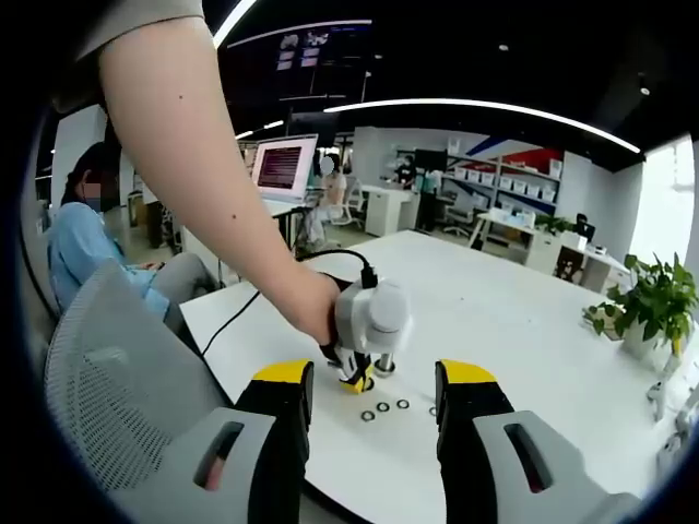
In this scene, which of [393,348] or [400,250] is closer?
[393,348]

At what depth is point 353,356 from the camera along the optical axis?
27.2cm

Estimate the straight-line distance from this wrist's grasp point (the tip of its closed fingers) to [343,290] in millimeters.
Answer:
121

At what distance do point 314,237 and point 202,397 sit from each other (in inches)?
92.71

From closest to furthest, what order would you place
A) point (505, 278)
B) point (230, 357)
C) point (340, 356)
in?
1. point (340, 356)
2. point (230, 357)
3. point (505, 278)

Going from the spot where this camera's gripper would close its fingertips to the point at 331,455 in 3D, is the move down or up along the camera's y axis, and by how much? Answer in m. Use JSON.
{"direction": "down", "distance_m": 0.187}

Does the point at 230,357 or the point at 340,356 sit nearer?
the point at 340,356

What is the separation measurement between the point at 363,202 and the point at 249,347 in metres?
3.985

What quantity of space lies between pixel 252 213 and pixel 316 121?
2107 mm

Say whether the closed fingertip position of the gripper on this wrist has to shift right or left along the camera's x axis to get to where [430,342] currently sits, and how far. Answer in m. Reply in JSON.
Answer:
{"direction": "right", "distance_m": 0.118}

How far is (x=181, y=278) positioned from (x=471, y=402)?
2.931ft

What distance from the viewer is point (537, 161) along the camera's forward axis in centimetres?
379.0

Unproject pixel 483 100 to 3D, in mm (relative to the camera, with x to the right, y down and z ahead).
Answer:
(1796, -2497, 2636)

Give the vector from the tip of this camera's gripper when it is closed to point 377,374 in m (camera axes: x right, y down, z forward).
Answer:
(0.004, 0.136, 0.226)

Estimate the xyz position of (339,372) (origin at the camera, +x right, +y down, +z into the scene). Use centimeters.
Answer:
(-3.6, 14.0, 26.3)

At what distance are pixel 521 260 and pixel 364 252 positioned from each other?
11.206ft

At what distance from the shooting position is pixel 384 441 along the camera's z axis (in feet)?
0.773

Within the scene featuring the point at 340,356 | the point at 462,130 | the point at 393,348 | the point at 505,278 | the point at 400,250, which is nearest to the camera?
the point at 393,348

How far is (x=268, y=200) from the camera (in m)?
0.778

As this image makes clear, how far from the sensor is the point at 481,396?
67 millimetres

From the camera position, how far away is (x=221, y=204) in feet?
0.474

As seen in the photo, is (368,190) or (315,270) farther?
(368,190)

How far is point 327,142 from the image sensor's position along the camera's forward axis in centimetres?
196.9

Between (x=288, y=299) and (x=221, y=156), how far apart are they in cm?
14.4

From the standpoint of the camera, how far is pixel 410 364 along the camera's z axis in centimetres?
38.3

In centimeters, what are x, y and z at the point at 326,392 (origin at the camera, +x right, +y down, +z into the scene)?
(-6.5, 20.1, 30.7)

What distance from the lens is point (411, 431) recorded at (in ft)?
0.825
